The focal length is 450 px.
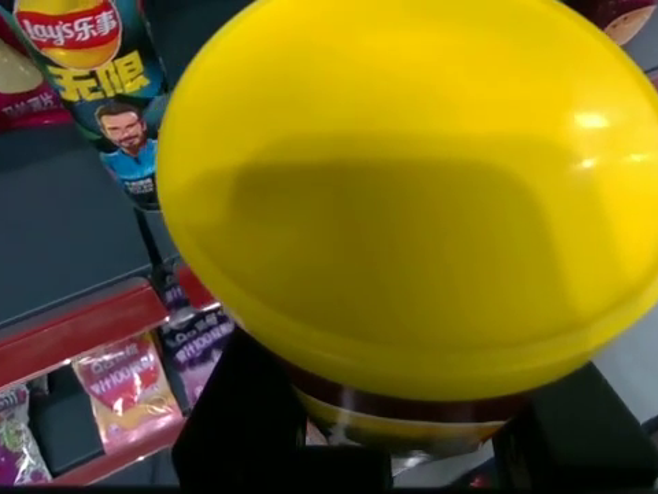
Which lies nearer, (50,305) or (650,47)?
(50,305)

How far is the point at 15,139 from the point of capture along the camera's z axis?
397 millimetres

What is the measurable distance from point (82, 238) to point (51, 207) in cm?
4.1

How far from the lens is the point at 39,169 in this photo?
1.257 feet

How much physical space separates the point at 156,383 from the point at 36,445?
172 millimetres

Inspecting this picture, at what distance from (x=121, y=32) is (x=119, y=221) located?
0.529ft

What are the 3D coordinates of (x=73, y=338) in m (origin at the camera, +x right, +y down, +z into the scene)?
(-0.179, 0.065, 0.326)

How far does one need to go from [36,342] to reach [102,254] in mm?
73

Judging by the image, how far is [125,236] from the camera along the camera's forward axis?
1.164 ft

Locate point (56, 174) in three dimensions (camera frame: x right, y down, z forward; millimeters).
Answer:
(-221, -59, 381)

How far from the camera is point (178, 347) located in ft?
2.344

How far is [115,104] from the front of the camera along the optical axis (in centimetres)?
27.2

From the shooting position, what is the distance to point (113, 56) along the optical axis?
0.248 metres

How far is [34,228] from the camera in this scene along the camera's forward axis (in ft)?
1.167

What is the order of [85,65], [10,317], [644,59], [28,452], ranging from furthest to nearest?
[28,452] > [644,59] > [10,317] > [85,65]

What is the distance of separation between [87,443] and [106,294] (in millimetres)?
463

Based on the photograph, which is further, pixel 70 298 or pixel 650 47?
pixel 650 47

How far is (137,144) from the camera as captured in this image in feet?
0.986

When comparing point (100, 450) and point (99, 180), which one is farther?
point (100, 450)

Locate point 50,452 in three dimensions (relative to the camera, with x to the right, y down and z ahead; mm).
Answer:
(-395, 292, 656)

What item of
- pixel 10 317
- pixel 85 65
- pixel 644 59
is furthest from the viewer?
pixel 644 59

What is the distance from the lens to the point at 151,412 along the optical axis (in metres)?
0.669

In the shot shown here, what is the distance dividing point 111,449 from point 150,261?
45.3cm
